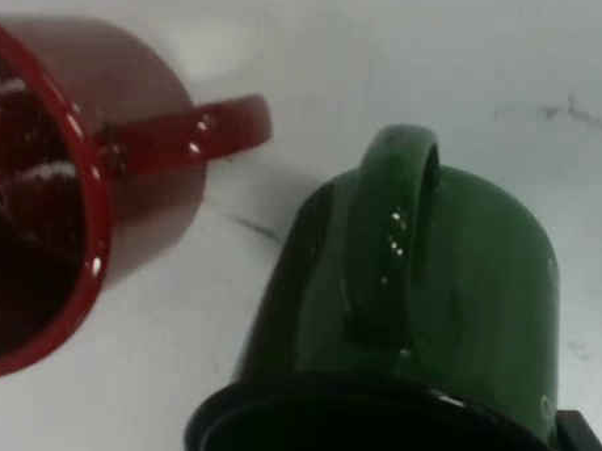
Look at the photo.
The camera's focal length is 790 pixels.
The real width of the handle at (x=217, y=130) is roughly 1.3 cm.
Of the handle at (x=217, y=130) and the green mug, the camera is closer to the green mug.
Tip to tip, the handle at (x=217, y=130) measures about 4.8 cm.
